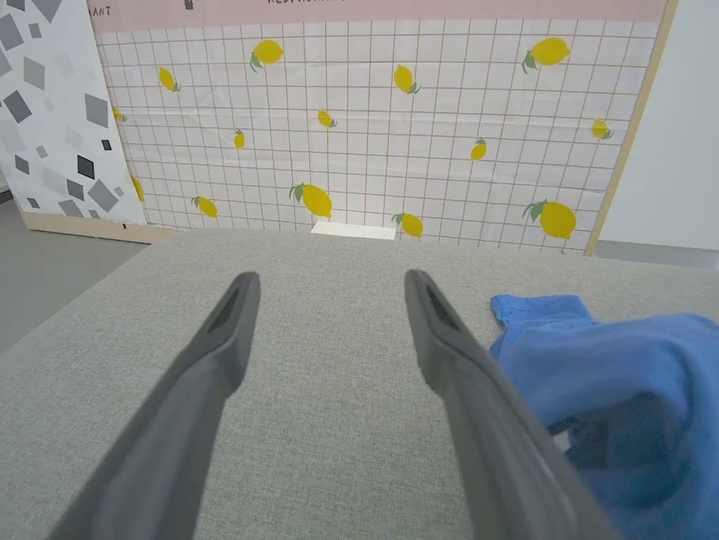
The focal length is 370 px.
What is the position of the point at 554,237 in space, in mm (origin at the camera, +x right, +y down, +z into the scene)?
(474, -82, 945)

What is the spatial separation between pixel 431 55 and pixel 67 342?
2.671 ft

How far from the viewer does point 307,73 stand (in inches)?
32.13

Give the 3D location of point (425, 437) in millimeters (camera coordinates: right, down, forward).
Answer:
(39, 102, 230)

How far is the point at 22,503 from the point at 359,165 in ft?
2.81

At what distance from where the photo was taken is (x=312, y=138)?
0.90 metres

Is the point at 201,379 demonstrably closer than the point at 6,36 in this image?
Yes

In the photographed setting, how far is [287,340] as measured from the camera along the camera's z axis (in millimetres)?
295

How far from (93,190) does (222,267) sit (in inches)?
40.38

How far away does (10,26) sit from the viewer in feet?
2.69

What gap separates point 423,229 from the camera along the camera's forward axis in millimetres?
983

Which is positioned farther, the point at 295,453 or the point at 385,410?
the point at 385,410

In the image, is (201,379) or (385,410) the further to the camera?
(385,410)

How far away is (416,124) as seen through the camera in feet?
2.77

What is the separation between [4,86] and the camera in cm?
91.9

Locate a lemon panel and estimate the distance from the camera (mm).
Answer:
(401, 127), 855 mm

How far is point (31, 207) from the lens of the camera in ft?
3.84
